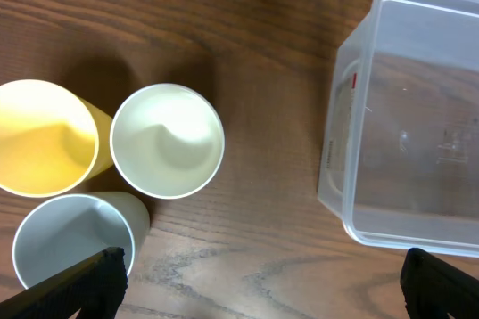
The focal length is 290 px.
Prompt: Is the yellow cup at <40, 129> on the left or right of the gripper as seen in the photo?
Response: Left.

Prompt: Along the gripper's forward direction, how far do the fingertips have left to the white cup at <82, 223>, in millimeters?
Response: About 133 mm.

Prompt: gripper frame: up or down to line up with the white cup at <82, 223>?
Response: Move the gripper down.

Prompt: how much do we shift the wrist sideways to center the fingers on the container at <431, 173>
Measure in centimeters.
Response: 18.5 cm to the right, more or less.

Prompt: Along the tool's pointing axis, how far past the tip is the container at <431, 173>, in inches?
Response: Close to 8.0 in.

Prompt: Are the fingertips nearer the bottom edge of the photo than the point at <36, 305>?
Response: No.

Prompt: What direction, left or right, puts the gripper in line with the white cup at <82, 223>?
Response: Looks like left.

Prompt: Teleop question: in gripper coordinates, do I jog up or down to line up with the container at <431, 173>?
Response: Shift down.

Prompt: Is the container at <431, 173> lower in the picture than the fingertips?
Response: No.

